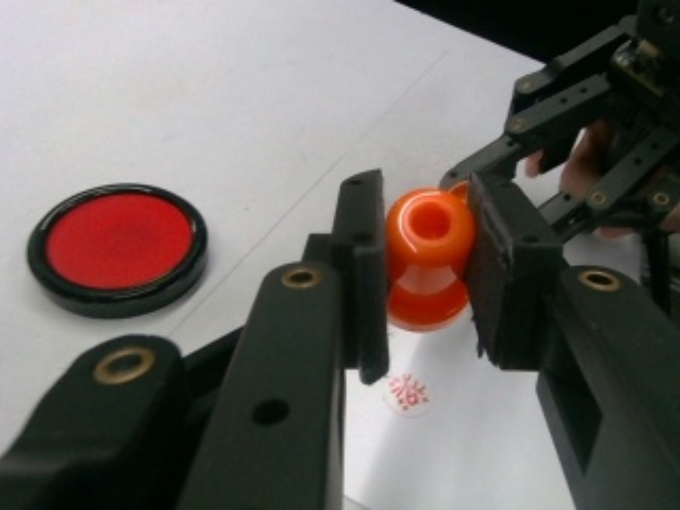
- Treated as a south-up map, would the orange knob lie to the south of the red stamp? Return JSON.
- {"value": "yes"}
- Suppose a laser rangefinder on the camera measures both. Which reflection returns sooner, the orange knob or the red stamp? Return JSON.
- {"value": "the orange knob"}
